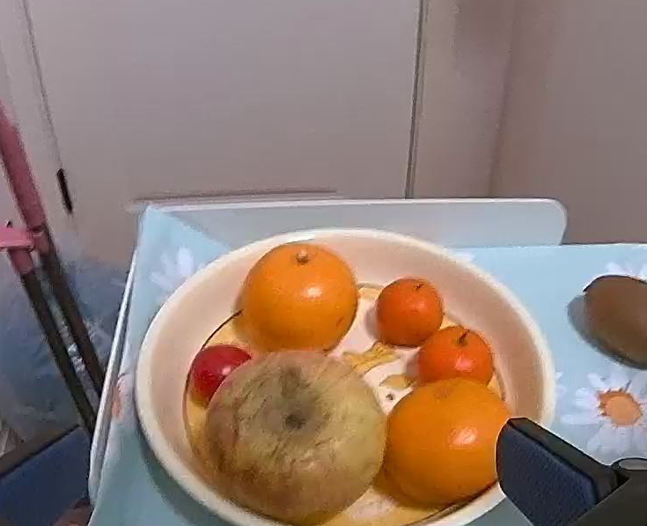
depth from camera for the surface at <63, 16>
112.6 cm.
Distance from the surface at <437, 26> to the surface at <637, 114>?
52.1 cm.
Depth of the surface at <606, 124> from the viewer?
89.4 cm.
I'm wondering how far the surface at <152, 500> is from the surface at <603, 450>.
22.4 cm.
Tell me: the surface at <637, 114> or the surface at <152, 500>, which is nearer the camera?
The surface at <152, 500>.
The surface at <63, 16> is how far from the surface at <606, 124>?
97.7 cm.
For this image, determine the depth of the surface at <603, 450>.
30.8 cm.
